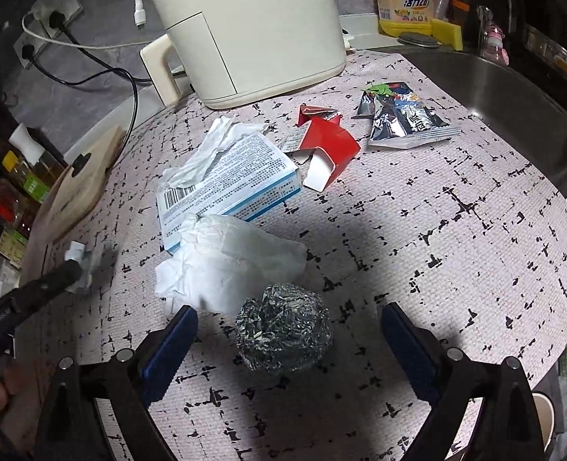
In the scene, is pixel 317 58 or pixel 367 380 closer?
pixel 367 380

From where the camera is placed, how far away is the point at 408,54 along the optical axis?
0.290m

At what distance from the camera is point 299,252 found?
146 millimetres

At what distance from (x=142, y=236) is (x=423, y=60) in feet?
1.668

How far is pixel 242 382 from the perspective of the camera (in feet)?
0.373

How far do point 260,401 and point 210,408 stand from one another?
3.3 centimetres

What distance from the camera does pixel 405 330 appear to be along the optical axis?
0.082m

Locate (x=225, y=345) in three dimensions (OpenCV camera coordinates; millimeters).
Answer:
(-35, 68, 127)

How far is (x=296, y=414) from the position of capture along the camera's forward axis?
98 millimetres

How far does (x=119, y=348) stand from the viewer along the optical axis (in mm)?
141

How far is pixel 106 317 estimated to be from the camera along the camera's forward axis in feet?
0.522

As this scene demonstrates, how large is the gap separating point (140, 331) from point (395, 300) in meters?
0.176

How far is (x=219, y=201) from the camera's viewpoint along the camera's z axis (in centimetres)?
15.6

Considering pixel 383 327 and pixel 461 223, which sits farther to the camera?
pixel 461 223

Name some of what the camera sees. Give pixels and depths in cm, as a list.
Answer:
- crumpled foil ball (284, 329): 9.8 cm
- torn red carton (323, 146): 15.4 cm
- silver snack wrapper (401, 119): 15.9 cm
- crumpled white tissue (230, 267): 13.2 cm
- blue-and-white box (230, 181): 16.2 cm
- cream appliance (249, 33): 17.6 cm

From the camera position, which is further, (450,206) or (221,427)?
(450,206)

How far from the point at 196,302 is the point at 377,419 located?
0.119 m

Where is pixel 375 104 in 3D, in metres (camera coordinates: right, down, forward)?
(0.076, -0.106, 0.171)
